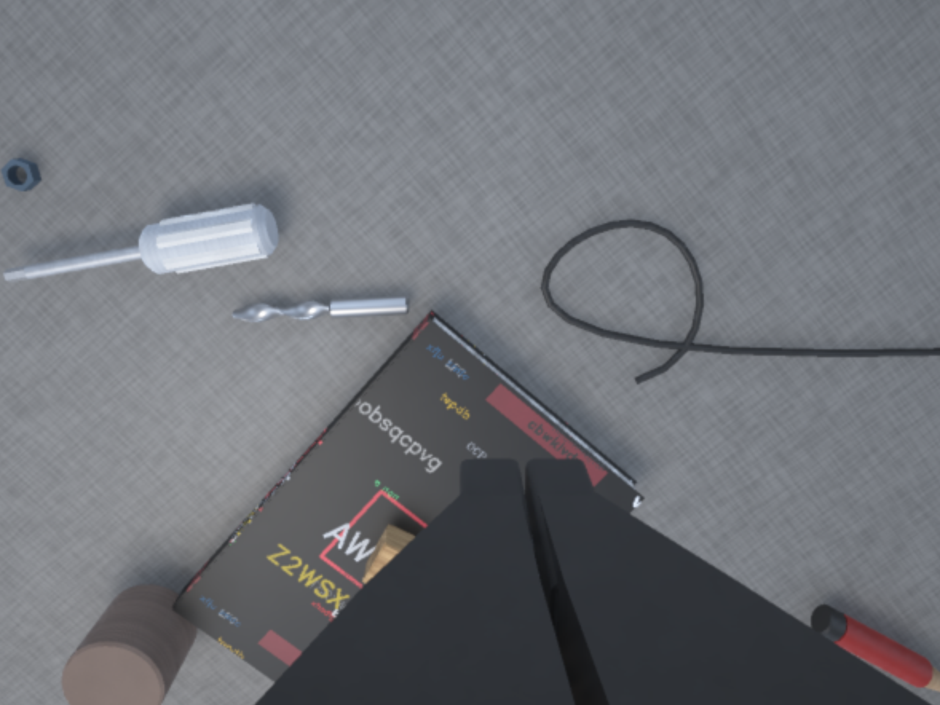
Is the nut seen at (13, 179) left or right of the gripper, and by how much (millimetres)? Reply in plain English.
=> With respect to the gripper tips, the lateral displacement of the nut seen at (13, 179) is 211 mm to the left.
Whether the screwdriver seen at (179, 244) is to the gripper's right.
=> No.
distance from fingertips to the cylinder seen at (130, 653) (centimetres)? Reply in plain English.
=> The gap from the gripper tips to the cylinder seen at (130, 653) is around 29.7 cm.
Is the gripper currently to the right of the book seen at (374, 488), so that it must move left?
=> Yes.
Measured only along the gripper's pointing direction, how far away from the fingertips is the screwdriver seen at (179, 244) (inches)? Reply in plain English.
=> Projected onto the approach axis, the distance from the fingertips to the screwdriver seen at (179, 244) comes to 7.8 in.
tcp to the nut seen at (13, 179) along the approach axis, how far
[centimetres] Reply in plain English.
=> The along-axis distance from the fingertips to the nut seen at (13, 179) works out to 21.7 cm.
